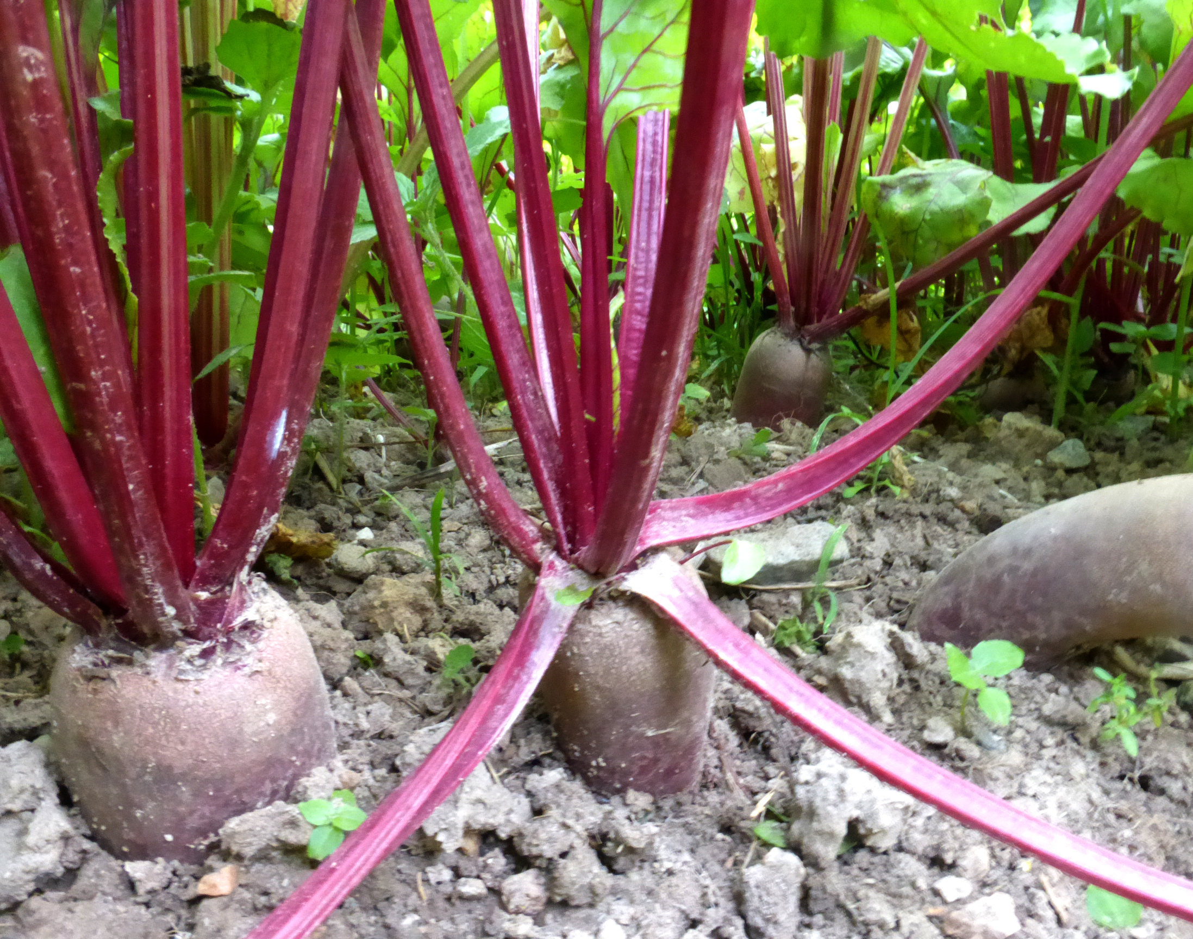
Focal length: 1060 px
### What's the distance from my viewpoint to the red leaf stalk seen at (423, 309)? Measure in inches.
11.9 inches

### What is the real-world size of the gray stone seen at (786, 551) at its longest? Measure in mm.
55 millimeters

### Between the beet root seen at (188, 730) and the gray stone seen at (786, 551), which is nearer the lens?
the beet root

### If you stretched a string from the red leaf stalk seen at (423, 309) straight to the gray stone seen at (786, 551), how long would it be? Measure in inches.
7.0 inches

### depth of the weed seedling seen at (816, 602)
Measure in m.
0.385 meters

